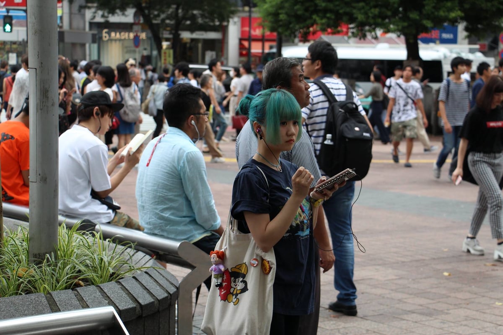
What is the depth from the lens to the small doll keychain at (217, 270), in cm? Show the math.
Edges: (218, 250), (216, 287)
Actual span across the line of sight ~ 16.0 cm
Apparent span = sqrt((218 - 216)**2 + (287 - 250)**2) = 37 px
Focal length ~ 700 px
Distance = focal length * actual span / apparent span = 700 * 16.0 / 37 = 302.7 cm
